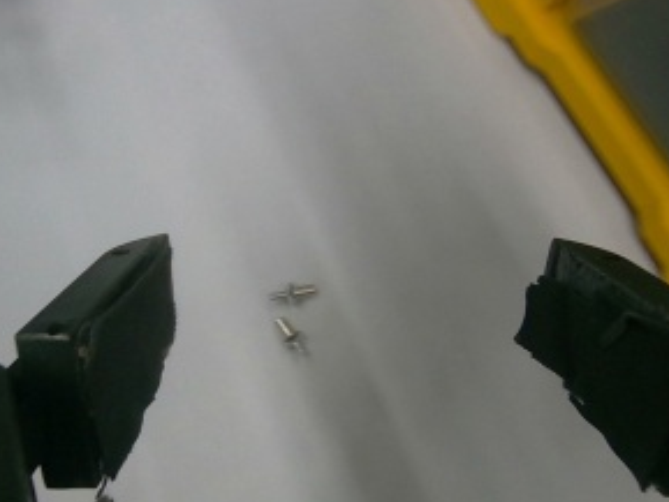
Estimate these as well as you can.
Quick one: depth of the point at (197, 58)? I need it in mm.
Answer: 237
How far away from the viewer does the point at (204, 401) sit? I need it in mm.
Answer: 196
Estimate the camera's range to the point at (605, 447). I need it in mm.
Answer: 205
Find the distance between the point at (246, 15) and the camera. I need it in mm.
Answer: 247
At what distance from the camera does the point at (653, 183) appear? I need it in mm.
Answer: 212
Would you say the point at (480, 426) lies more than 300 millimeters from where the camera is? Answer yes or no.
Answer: no
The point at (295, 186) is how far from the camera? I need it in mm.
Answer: 224
